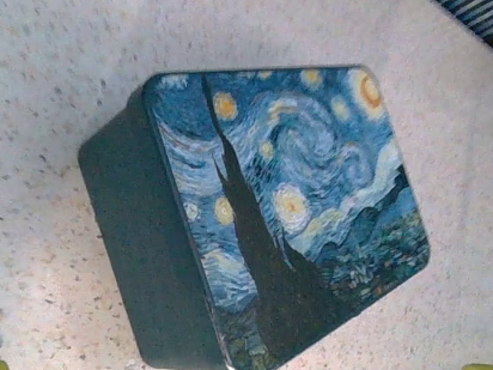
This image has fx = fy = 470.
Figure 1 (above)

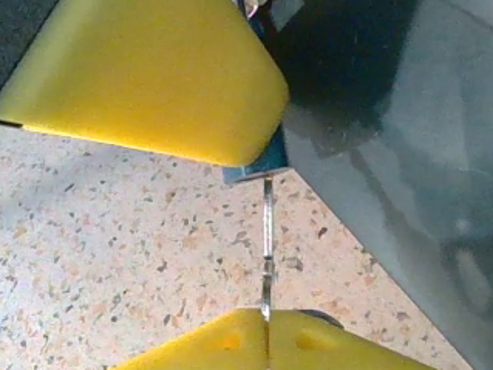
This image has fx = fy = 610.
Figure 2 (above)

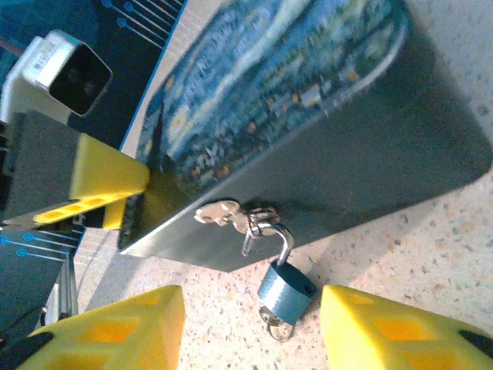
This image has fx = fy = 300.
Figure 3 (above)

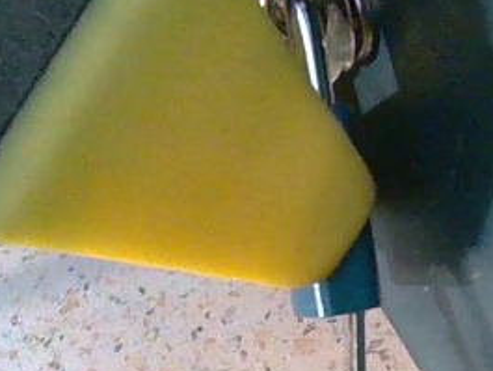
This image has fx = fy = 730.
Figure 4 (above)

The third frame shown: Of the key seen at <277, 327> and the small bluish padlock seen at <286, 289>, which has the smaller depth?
The small bluish padlock, it seems.
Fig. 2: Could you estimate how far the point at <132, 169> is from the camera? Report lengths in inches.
I'd say 8.7 inches.
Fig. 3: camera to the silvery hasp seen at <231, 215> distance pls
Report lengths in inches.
Around 4.8 inches.
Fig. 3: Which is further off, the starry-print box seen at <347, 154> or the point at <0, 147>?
It's the point at <0, 147>.
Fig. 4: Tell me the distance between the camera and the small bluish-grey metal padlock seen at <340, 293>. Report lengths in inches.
The small bluish-grey metal padlock seen at <340, 293> sits about 3.3 inches away.
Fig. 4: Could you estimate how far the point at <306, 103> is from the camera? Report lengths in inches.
About 2.8 inches.
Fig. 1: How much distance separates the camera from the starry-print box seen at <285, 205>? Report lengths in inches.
It's about 8.4 inches away.
